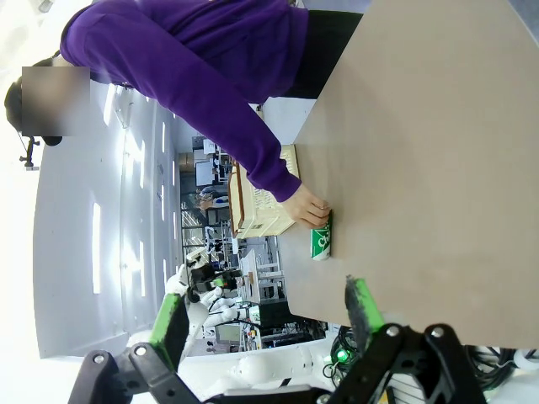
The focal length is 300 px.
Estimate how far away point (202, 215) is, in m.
5.386
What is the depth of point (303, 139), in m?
0.931
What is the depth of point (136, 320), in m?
4.247
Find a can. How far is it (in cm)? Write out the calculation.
Position in the image: (320, 240)
Opposite edges: (310, 235), (331, 236)
Size in pixels = sqrt((331 - 310)^2 + (236 - 235)^2) = 21 px
Real size ≈ 5.6 cm
Depth = focal length * real size / size in pixels = 300 * 5.6 / 21 = 80.0 cm
